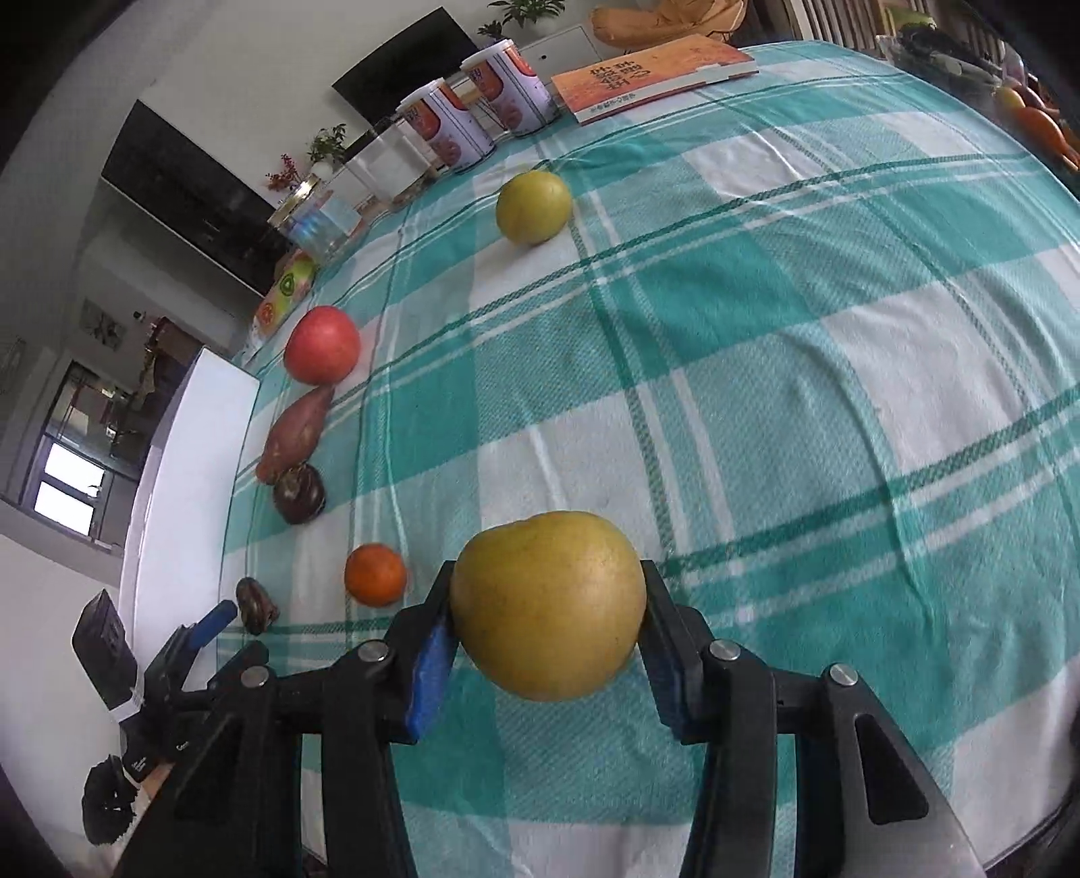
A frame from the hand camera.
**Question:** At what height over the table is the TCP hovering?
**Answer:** The drop is 2.8 centimeters.

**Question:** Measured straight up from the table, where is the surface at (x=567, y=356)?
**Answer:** Its height is 0.0 centimeters.

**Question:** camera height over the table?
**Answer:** It's 14.6 centimeters up.

